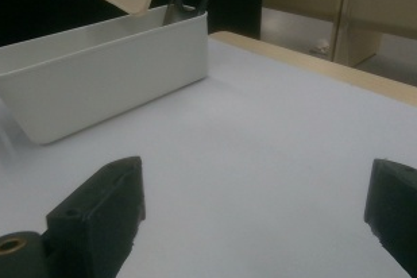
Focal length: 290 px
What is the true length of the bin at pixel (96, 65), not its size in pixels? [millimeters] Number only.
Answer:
256
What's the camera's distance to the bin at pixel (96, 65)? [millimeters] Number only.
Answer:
336
